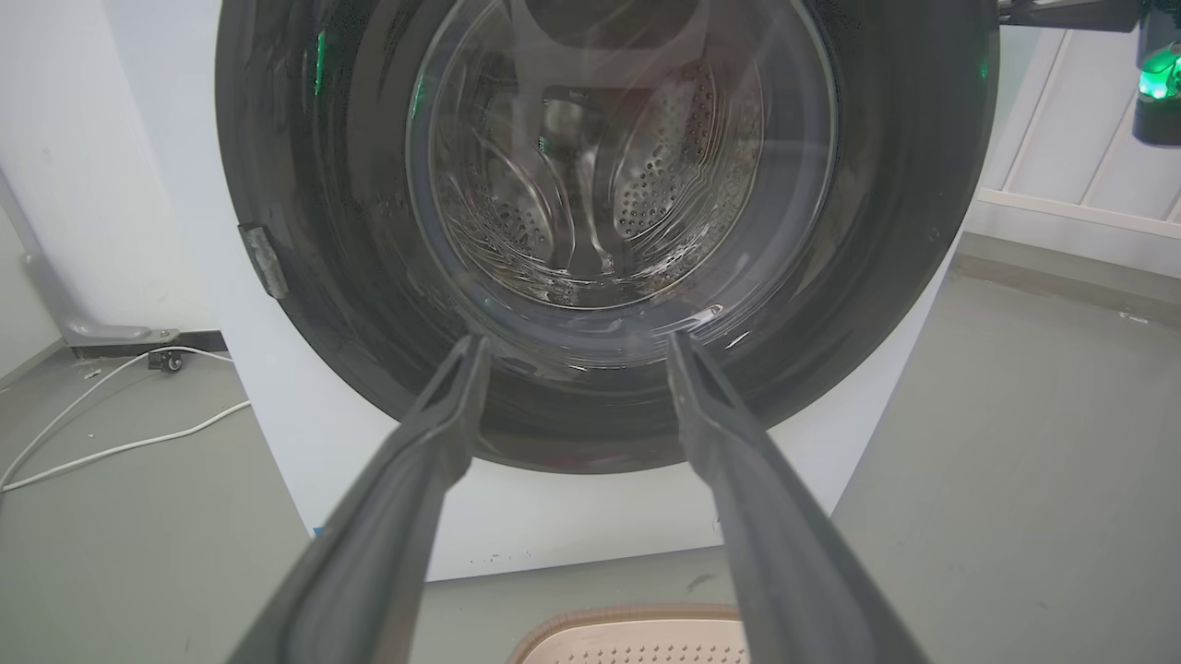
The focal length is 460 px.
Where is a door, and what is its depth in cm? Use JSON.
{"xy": [305, 231], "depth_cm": 28.2}
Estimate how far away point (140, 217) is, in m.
0.815
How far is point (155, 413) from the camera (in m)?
0.806
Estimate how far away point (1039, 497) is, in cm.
67.7
